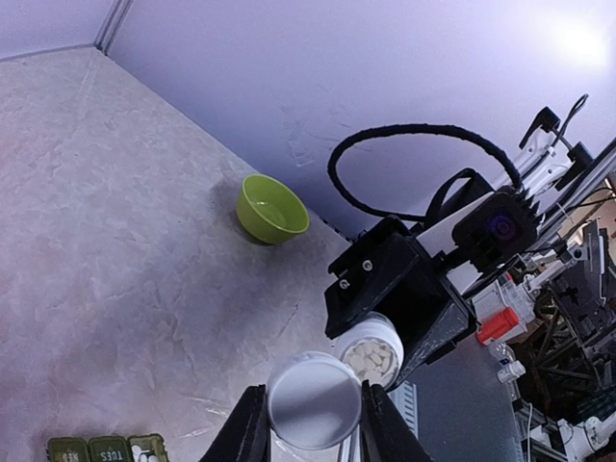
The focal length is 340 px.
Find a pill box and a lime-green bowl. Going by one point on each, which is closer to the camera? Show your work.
Pill box: pixel (106, 448), depth ~ 16.8 cm
Lime-green bowl: pixel (274, 207), depth ~ 52.3 cm
Comparison: 16.8 < 52.3
Closer to the camera: pill box
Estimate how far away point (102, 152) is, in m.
0.384
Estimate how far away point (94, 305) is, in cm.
25.7
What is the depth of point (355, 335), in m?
0.142
